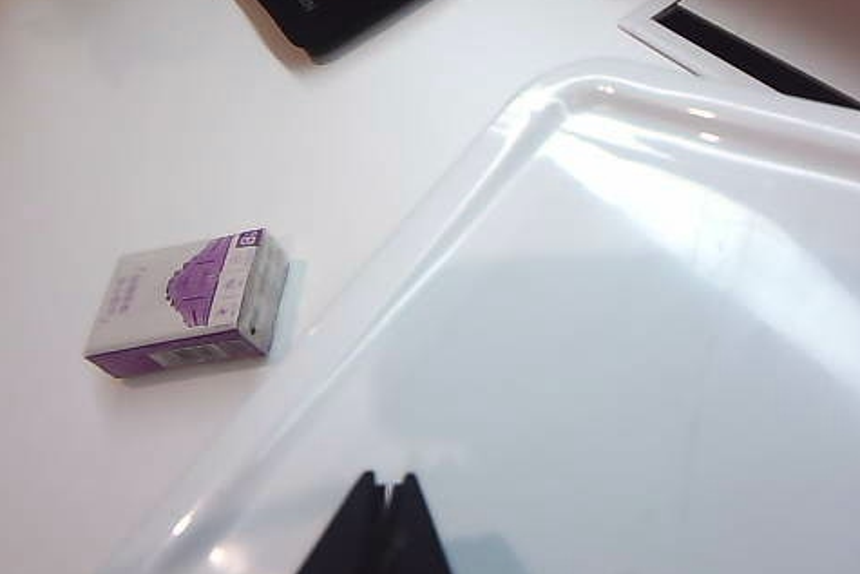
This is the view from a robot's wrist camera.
The true width of the white-and-purple box is 5 cm.
From the viewpoint of this photo, the white-and-purple box is 35 cm away.
Tip to tip, the white-and-purple box measures about 8 cm.
